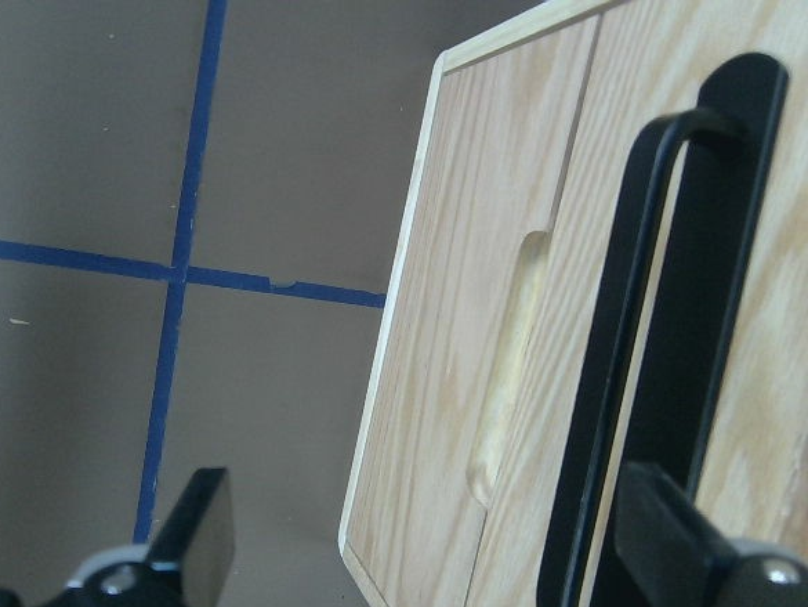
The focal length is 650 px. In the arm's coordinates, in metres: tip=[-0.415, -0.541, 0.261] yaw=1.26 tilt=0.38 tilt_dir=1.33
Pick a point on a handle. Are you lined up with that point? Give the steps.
Handle: at (729, 130)
Spot straight below the gripper: (249, 324)
Error right in the picture ≈ 0.099 m
Error up in the picture ≈ 0.087 m
Picture right, in the arm's axes = (cos(yaw), sin(yaw)) = (cos(1.26), sin(1.26)) = (0.306, 0.952)
Picture up, in the arm's axes = (-sin(yaw), cos(yaw)) = (-0.952, 0.306)
Move = error right × picture right + error up × picture up = 0.099 × (0.306, 0.952) + 0.087 × (-0.952, 0.306) = (-0.053, 0.121) m
Target = tip + move = (-0.415, -0.541) + (-0.053, 0.121) = (-0.468, -0.420) m
Length of the move = √((-0.053)² + 0.121²) = 0.132 m
Lined up (within 0.02 m)? 0.132 ≥ 0.02, so no
